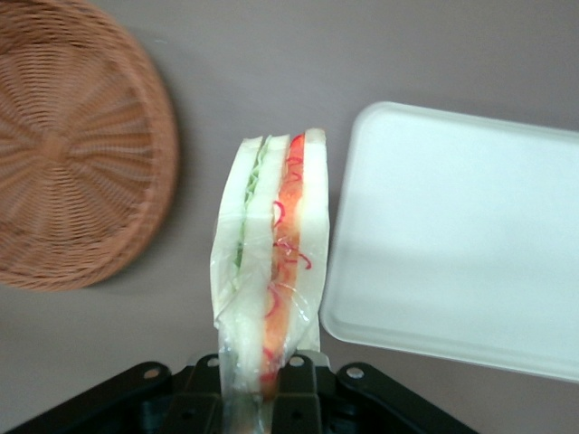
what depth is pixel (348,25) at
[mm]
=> about 359 mm
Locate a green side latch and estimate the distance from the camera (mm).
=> not in this picture
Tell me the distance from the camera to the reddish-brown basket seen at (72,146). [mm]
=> about 377 mm
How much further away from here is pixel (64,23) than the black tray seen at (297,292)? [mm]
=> not found
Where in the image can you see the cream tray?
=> (461,244)
